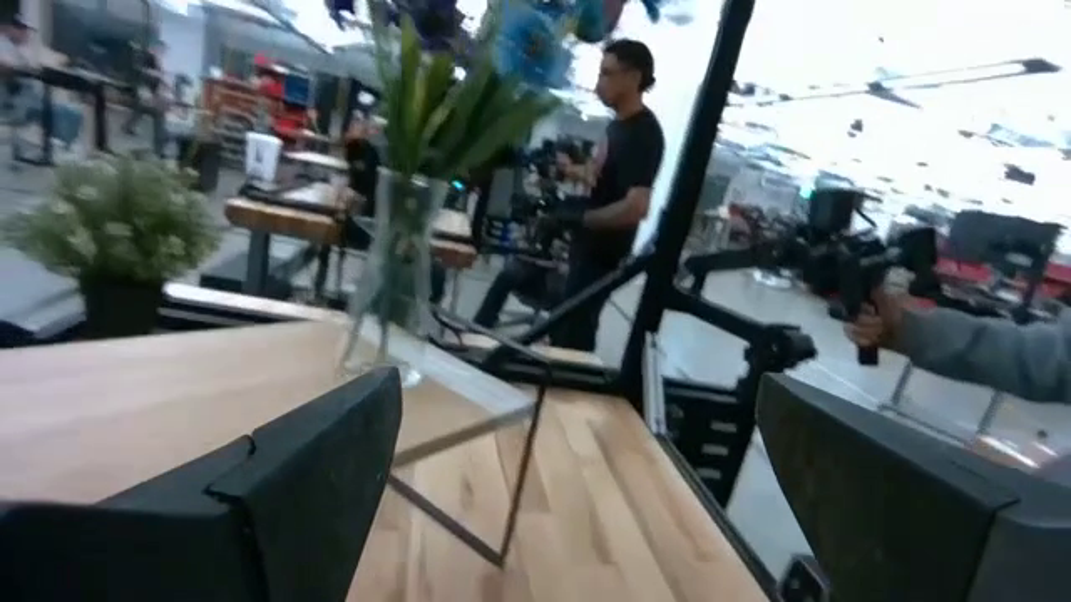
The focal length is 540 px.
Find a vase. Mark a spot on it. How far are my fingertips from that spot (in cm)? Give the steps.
Where the fingertips would meet: pixel (589, 400), depth: about 11.0 cm
Vase: pixel (392, 291), depth: about 37.5 cm
Ahead = object depth - fingertip depth = 37.5 - 11.0 = 26.5 cm
Right of the fingertips: about -11.1 cm
Down from the fingertips: about -2.8 cm
Distance = sqrt(ahead^2 + right^2 + down^2) = sqrt(26.5^2 + (-11.1)^2 + (-2.8)^2) = 28.9 cm
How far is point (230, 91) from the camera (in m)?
4.530
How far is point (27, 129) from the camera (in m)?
4.224
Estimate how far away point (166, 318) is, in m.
0.703
